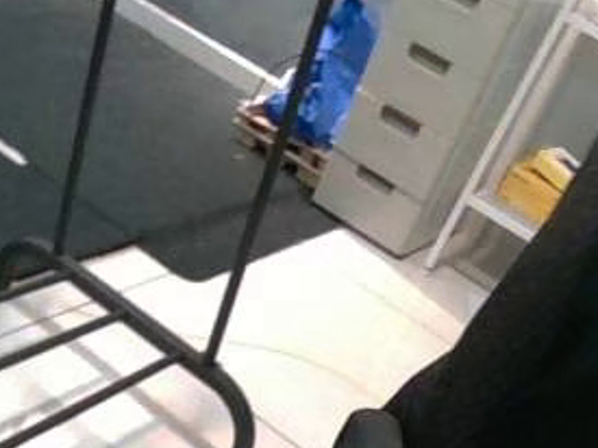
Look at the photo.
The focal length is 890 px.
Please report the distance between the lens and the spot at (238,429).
1.140 metres.
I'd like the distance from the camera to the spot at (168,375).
1.296 metres.
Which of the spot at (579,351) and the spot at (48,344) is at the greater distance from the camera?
The spot at (48,344).
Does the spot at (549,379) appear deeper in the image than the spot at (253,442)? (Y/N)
N.
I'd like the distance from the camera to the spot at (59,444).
1.102 metres.
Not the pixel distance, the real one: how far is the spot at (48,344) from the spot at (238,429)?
0.265 metres.
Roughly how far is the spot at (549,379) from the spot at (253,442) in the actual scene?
1.107 metres.
